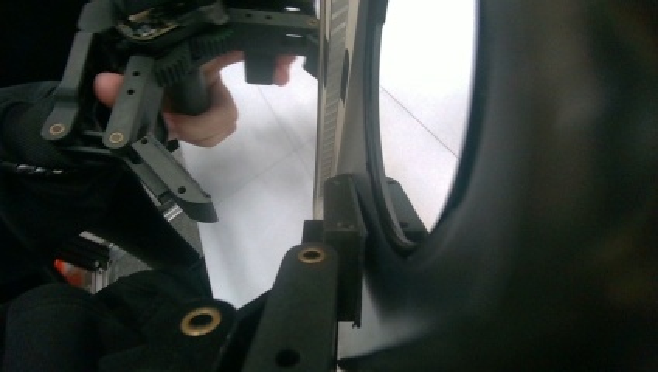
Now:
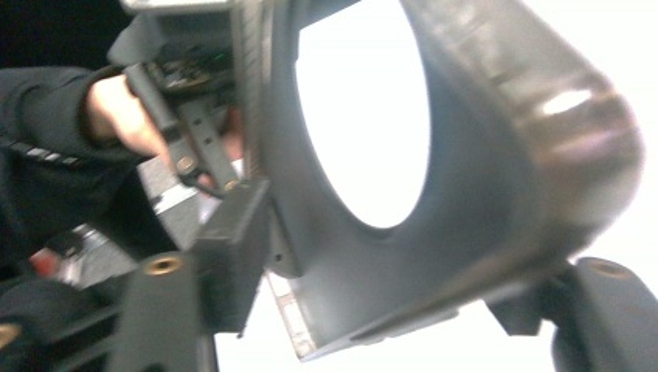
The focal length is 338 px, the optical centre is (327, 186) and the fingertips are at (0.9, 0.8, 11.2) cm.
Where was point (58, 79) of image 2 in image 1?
[36, 94]
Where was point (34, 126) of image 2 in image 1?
[16, 144]
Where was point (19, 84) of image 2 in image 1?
[1, 101]
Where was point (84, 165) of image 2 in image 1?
[69, 172]
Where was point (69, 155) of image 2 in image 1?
[53, 168]
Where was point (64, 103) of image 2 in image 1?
[40, 117]
